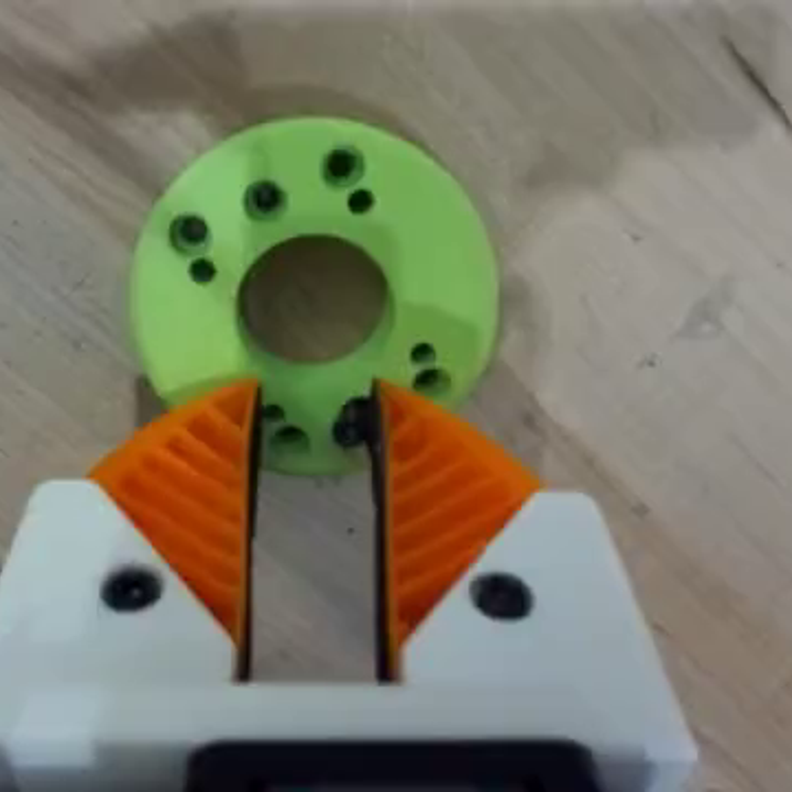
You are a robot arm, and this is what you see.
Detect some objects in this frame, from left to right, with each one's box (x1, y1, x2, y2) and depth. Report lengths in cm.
black screw: [101, 565, 163, 614]; 10.9 cm
green ring disc: [130, 117, 497, 475]; 18.6 cm
black screw: [246, 180, 284, 216]; 18.8 cm
black screw: [332, 396, 374, 449]; 19.6 cm
black screw: [471, 572, 535, 620]; 10.7 cm

